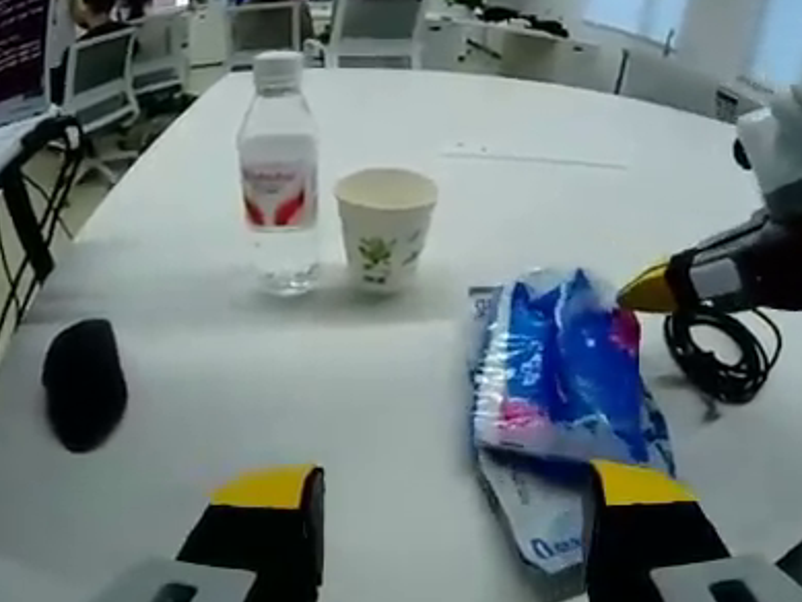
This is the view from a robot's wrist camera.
Please work out how wide the paper cup near (403, 221) is.

approximately 6.0 centimetres

Which has the lower depth value, the paper cup near (403, 221) or the blue-and-white wipes pack near (561, 400)?

the blue-and-white wipes pack

How far from the camera would you say the black mouse near (91, 384) is?

approximately 20.0 centimetres

Measure the paper cup near (403, 221) for me, longest side.

approximately 9.3 centimetres

